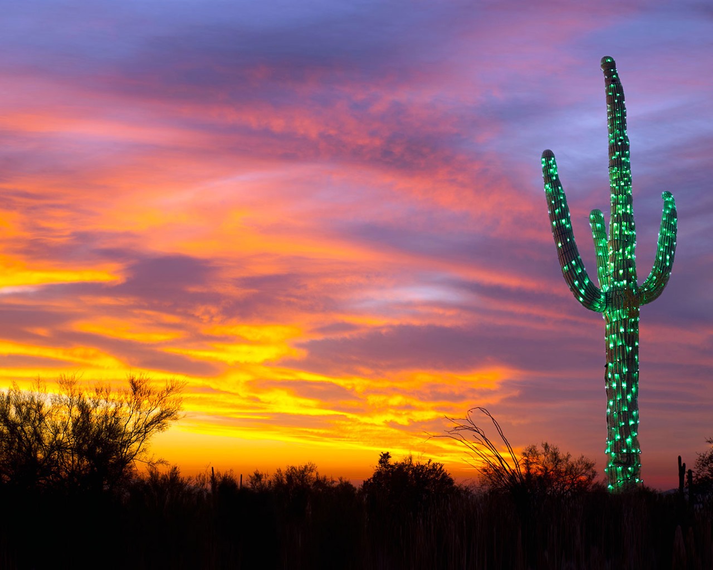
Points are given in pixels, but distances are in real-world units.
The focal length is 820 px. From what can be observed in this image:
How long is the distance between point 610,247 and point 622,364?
3308mm

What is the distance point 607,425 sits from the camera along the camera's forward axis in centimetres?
2230

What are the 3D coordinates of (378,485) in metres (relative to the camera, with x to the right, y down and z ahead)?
(0.63, 5.78, 23.72)

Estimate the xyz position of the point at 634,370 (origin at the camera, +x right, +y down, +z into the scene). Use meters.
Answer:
(7.53, 2.32, 22.30)

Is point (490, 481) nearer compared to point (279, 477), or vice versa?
point (490, 481)

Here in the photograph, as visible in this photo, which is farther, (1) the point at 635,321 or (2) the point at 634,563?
(1) the point at 635,321

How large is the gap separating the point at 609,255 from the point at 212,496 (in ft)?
52.5

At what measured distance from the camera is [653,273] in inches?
898

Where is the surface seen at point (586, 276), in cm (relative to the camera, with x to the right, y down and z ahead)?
(626, -24, 2241)

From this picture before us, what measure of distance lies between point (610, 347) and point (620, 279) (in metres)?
1.90

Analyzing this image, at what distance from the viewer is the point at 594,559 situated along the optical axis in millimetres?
7602

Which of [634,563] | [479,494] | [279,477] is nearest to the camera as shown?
[634,563]

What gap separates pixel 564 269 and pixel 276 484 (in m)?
9.99

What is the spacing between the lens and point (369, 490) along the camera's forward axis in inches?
465

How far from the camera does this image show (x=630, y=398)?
72.4 feet

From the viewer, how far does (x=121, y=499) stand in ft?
34.0

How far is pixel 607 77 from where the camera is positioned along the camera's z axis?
2477 centimetres

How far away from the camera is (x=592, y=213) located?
2431 cm

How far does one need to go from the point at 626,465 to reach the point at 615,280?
16.4 ft

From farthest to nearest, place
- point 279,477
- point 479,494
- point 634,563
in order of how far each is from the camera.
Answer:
point 279,477, point 479,494, point 634,563

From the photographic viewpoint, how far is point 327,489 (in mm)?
12125

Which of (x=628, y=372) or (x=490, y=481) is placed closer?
(x=490, y=481)

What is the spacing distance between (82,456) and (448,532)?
14.5 meters
